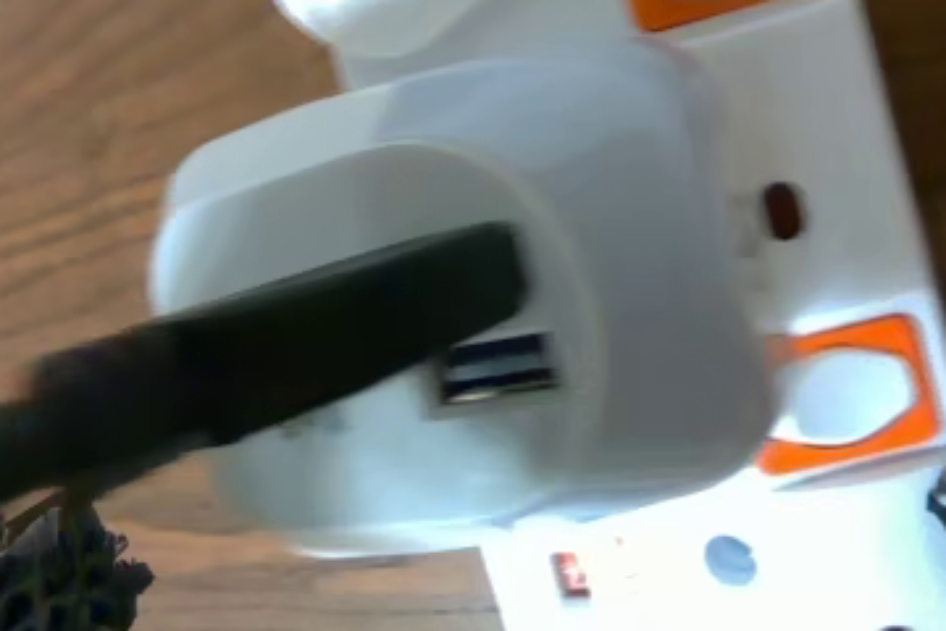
**From where the fingers are now, what move reaches the white adapter at (579,419)? Give all three directions. Measure in m. Reply in plain English.**
0.007 m to the right, 0.025 m up and 0.012 m back to reach the white adapter at (579,419).

